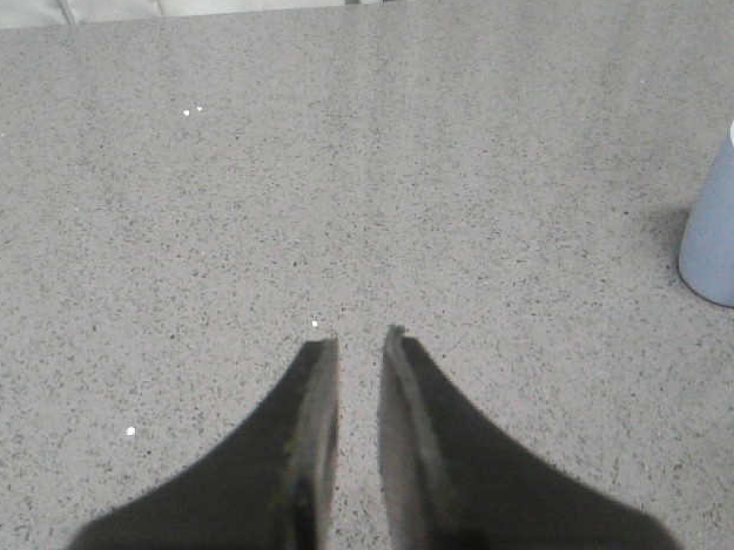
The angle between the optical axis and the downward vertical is 39°.
